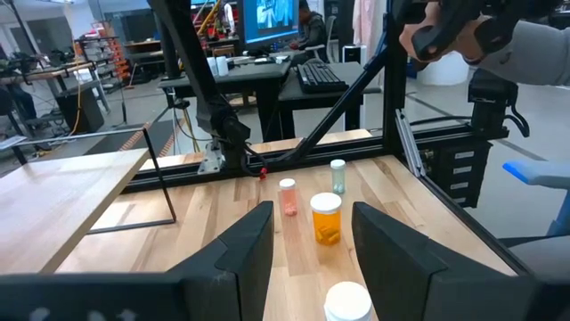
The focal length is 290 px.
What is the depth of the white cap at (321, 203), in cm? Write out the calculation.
Actual span ~ 4.4 cm
Endpoints: (310, 203), (341, 203)
Span in the image = 341 - 310 = 31 px
Distance = focal length * actual span / span in the image = 290 * 4.4 / 31 = 41.2 cm
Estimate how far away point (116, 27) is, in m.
4.19
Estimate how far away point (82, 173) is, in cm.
39.5
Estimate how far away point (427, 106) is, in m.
3.36
